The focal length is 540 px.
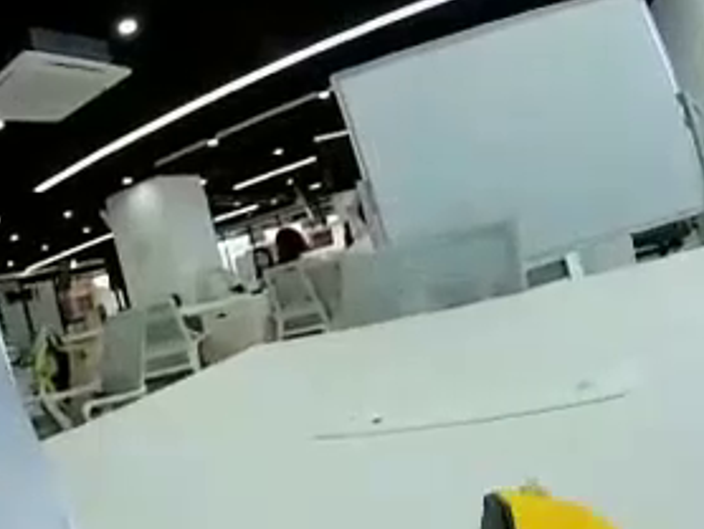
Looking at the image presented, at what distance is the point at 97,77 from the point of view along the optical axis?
3204 mm

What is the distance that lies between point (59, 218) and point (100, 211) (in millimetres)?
420

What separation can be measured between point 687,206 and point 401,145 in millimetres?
788

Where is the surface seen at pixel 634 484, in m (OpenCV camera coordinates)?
(0.174, 0.126, 0.266)

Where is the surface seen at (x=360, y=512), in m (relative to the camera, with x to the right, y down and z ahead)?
(0.012, 0.166, 0.334)

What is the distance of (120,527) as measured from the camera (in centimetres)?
36.1

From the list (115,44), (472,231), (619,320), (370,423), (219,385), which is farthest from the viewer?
(115,44)

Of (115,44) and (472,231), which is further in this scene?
(115,44)

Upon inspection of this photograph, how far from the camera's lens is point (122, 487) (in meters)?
0.45

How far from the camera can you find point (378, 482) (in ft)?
1.23

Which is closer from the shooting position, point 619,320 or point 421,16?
point 619,320

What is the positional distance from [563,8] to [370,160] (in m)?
0.68

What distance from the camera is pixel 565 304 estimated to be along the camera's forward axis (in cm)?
80.9

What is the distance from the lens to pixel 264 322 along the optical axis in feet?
12.42

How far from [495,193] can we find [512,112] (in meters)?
0.21

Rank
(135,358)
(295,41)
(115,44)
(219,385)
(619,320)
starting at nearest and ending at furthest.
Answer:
(619,320)
(219,385)
(135,358)
(115,44)
(295,41)

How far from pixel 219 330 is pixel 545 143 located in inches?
113.40

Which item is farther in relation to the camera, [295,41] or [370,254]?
[295,41]

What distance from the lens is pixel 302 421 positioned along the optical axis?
576mm

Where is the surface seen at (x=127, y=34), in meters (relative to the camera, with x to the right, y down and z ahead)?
(-1.505, -1.644, 3.261)

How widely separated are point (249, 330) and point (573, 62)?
2.99 m

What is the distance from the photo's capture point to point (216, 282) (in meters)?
4.81

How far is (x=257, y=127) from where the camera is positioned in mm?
4897
